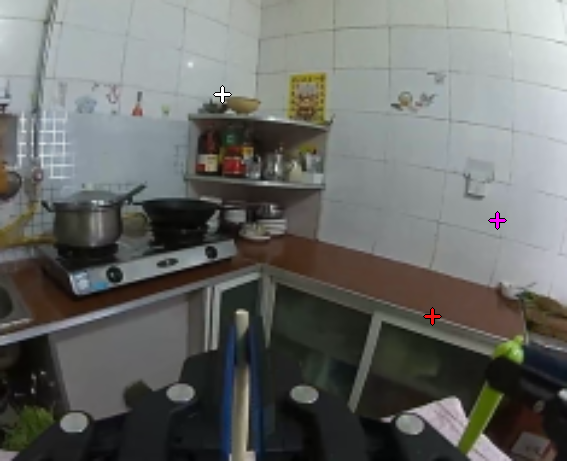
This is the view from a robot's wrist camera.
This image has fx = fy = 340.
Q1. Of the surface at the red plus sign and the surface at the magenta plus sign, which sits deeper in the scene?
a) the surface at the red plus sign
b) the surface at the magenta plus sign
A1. b) the surface at the magenta plus sign

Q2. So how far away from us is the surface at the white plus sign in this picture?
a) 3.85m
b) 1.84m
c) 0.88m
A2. b) 1.84m

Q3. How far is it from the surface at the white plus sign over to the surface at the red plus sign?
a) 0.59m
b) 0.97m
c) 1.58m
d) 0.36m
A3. c) 1.58m

